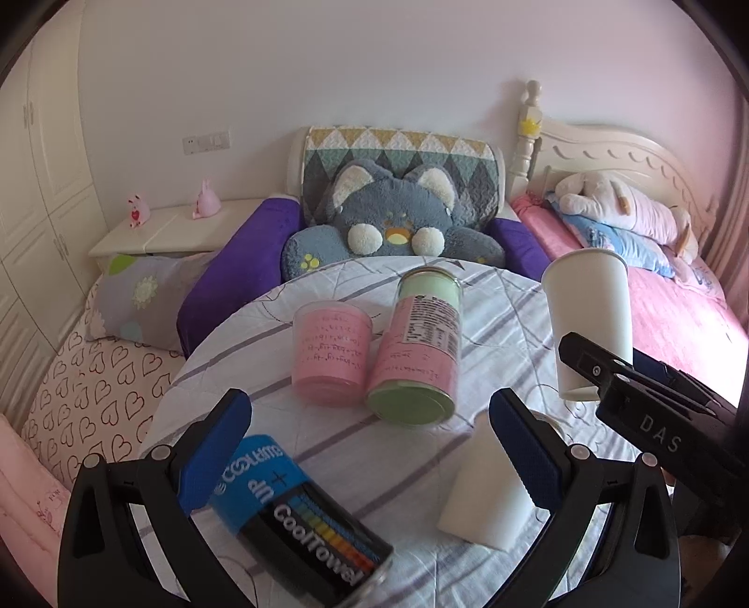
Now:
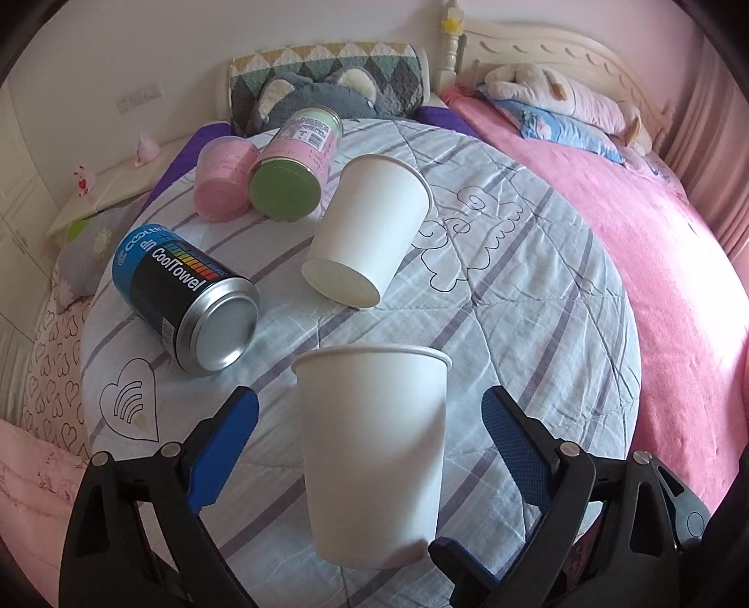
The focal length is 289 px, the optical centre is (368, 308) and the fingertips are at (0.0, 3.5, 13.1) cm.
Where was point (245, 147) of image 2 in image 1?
[358, 320]
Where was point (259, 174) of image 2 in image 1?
[388, 390]
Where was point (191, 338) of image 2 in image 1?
out of view
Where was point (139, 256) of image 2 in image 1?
[250, 505]
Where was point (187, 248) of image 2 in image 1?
[318, 506]
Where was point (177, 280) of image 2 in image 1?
[325, 567]
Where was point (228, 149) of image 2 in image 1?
[341, 325]
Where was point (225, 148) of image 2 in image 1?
[337, 321]
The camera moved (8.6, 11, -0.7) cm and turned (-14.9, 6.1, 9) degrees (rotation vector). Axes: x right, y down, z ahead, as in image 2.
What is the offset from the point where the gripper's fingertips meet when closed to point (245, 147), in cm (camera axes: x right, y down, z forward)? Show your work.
Match in image 1: (358, 320)
Lens distortion: too large to triangulate
Depth by eye ~ 22.9 cm
Right of the camera ~ -11.8 cm
Down from the camera ~ -15.5 cm
Offset = (right, down, depth) - fingertips = (-11.8, -15.5, 22.9) - (0.0, 3.5, 13.1) = (-11.8, -19.0, 9.8) cm
Between the fingers? no
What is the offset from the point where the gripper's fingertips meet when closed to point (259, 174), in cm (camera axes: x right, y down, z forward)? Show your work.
Match in image 1: (388, 390)
Lens distortion: too large to triangulate
Depth by eye ~ 19.9 cm
Right of the camera ~ -8.6 cm
Down from the camera ~ -10.6 cm
Offset = (right, down, depth) - fingertips = (-8.6, -10.6, 19.9) - (0.0, 3.5, 13.1) = (-8.6, -14.1, 6.8) cm
Between the fingers? no
